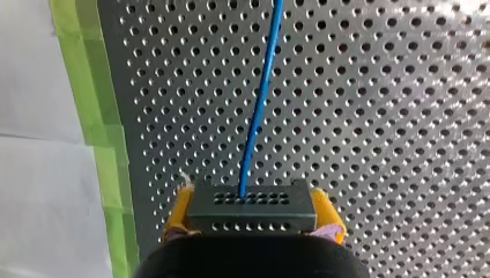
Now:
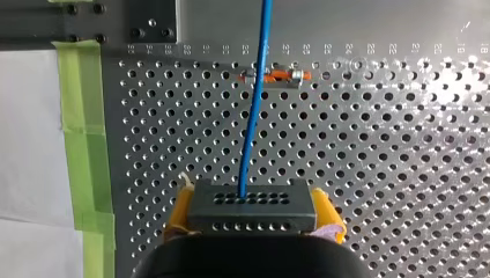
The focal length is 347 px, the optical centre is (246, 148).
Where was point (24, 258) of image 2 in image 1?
[39, 178]
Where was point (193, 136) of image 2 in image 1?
[200, 33]
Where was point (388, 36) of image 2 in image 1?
out of view
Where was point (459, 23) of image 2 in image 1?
out of view
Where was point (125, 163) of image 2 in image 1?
[128, 71]
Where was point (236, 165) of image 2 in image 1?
[250, 65]
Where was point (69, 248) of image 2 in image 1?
[83, 165]
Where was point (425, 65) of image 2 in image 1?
out of view
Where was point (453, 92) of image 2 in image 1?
out of view
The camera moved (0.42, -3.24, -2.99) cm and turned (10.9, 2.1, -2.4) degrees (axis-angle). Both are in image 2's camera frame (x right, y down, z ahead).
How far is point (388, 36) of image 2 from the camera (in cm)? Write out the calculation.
Match in image 1: out of view, so can't triangulate
Estimated depth ~ 32.7 cm
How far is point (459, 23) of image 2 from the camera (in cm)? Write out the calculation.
Match in image 1: out of view, so can't triangulate
Estimated depth ~ 31.6 cm
